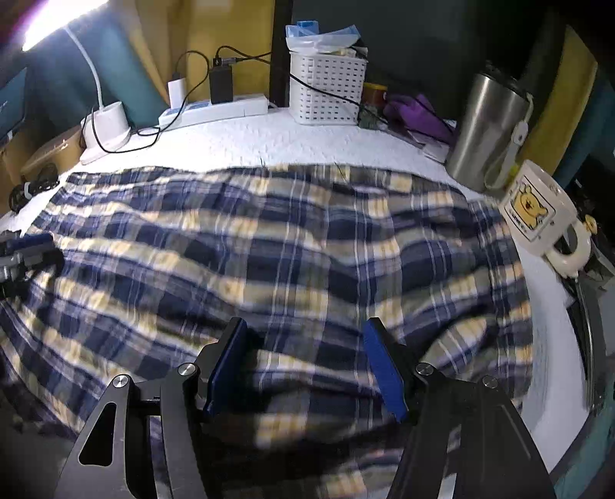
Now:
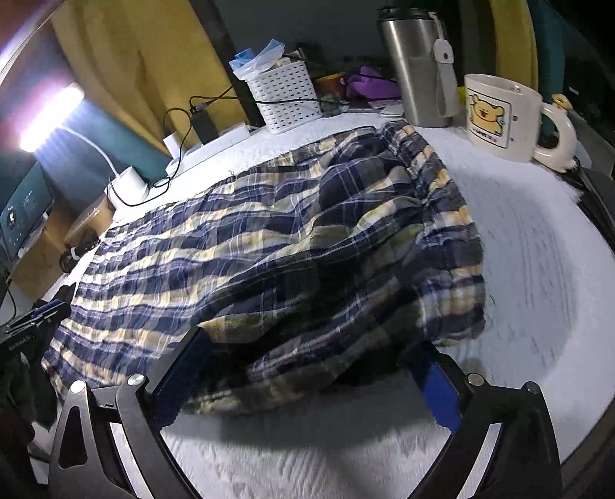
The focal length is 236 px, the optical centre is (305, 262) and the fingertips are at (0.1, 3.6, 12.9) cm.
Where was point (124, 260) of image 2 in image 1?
[86, 226]
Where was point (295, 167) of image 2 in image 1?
[351, 190]
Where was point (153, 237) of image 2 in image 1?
[133, 213]
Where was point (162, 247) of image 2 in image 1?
[150, 237]
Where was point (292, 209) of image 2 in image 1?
[354, 263]
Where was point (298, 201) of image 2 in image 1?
[366, 258]
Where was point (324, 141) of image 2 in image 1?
[397, 176]
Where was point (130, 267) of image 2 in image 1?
[94, 243]
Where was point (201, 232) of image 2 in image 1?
[214, 242]
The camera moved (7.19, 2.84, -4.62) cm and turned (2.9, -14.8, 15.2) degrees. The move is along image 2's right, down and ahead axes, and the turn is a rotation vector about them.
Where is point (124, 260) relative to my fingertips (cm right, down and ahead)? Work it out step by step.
Match in image 1: (86, 226)
Lens distortion: too large to triangulate
Estimated depth ≈ 24.0 cm
Right of the camera ≈ -23.4 cm
Down from the camera ≈ -0.3 cm
From the fingertips = (right, down, depth) - fingertips = (-23.4, -0.3, 24.0) - (0.1, 3.6, 12.9) = (-23.5, -3.9, 11.1) cm
Between the fingers? no
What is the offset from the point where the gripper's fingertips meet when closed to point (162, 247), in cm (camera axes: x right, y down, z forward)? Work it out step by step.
Match in image 1: (150, 237)
Lens distortion: significant, but it mostly cancels in the depth
Without the rotation = (150, 237) rotated by (-2.9, 14.8, -15.2) degrees = (226, 280)
Parallax in x = 226 - 162 = 64 px
Pixels from centre = 226 - 305 = -79 px
Depth = (focal length × move right - pixels from centre × move ahead) / parallax = (236 × 7.19 - (-79) × (-4.62)) / 64 = (1696.84 - 364.98) / 64 = 1331.86 / 64 = 20.8 cm
Right of the camera ≈ -14.5 cm
Down from the camera ≈ -1.6 cm
From the fingertips = (right, down, depth) - fingertips = (-14.5, -1.6, 20.8) - (0.1, 3.6, 12.9) = (-14.6, -5.2, 7.9) cm
Between the fingers? no
